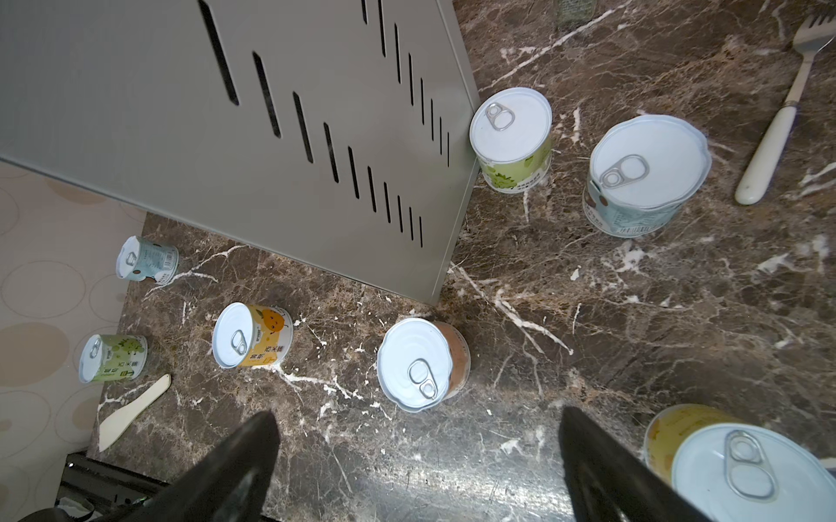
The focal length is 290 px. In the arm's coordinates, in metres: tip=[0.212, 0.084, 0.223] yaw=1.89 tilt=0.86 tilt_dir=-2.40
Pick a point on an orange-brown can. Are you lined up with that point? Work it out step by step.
Orange-brown can: at (423, 363)
Spot straight below the gripper: (510, 376)
Error right in the image: about -0.065 m
Error up in the image: about 0.012 m
Image right, in the arm's axes = (cos(yaw), sin(yaw)) = (cos(1.89), sin(1.89)) = (-0.314, 0.949)
Image up, in the arm's axes = (-sin(yaw), cos(yaw)) = (-0.949, -0.314)
Move = error right * image right + error up * image up = -0.065 * (-0.314, 0.949) + 0.012 * (-0.949, -0.314) = (0.009, -0.065) m
Target = tip + move = (0.212, 0.084) + (0.009, -0.065) = (0.221, 0.019) m
Distance to move = sqrt(0.009^2 + (-0.065)^2) = 0.066 m
Lined up (within 0.02 m)? 0.066 >= 0.02, so no
